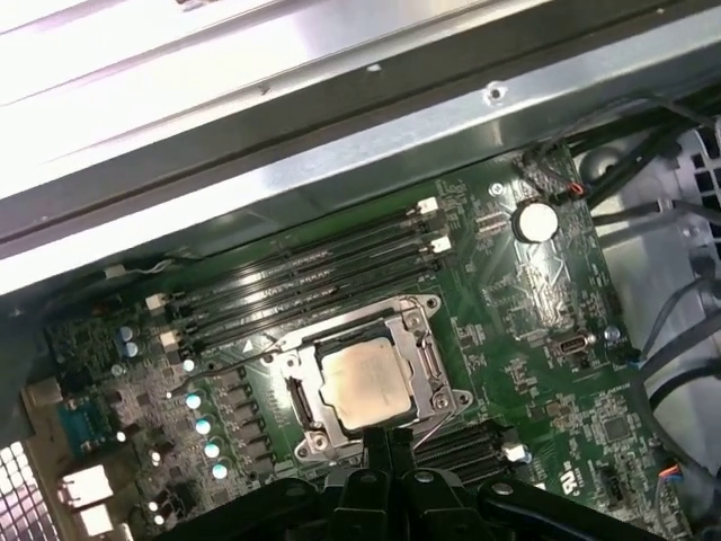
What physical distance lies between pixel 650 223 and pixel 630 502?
0.516ft

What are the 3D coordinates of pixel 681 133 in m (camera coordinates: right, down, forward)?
(0.174, -0.076, 0.238)

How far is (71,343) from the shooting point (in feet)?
0.812

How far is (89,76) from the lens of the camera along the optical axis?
0.262 m

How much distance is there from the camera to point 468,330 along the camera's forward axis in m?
0.244

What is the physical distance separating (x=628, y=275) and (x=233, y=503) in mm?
244

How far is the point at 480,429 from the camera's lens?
0.243 metres

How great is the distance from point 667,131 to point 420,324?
0.170 metres

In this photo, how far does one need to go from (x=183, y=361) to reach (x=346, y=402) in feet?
0.289

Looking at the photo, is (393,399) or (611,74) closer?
(611,74)

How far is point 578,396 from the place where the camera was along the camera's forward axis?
24.5 cm

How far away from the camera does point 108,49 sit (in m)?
0.261

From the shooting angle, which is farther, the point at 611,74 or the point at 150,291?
the point at 150,291

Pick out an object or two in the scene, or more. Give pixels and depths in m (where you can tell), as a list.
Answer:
- cpu (367, 384): 0.238 m
- thin wire lever (283, 351)
- cover (383, 327): 0.240 m
- coin battery (535, 220): 0.235 m

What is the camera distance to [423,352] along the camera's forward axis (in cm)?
23.8

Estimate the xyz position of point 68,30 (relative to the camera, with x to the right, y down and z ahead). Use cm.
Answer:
(-17.1, -14.4, 26.1)

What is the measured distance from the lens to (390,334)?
0.239 metres
